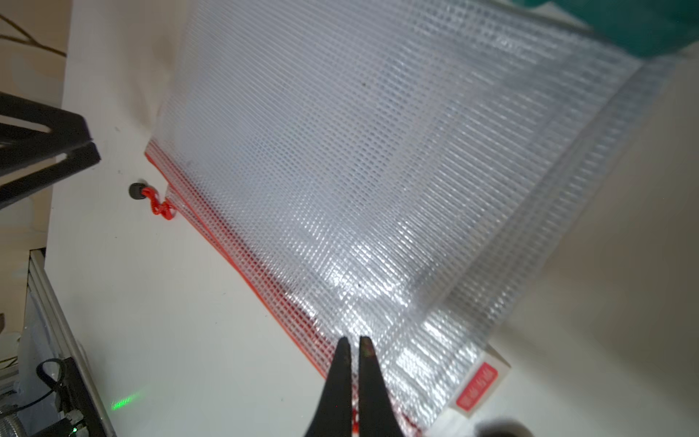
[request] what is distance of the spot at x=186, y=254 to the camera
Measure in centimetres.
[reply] The camera is 18.6 centimetres from the spot at x=186, y=254.
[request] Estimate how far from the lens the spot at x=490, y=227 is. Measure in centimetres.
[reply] I'd say 9.4 centimetres.
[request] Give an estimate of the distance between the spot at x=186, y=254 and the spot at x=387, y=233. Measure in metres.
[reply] Around 0.162 metres.
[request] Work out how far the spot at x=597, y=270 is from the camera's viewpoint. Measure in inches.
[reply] Approximately 3.2 inches.
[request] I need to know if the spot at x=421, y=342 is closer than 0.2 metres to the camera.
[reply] yes
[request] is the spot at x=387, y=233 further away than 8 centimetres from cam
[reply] yes
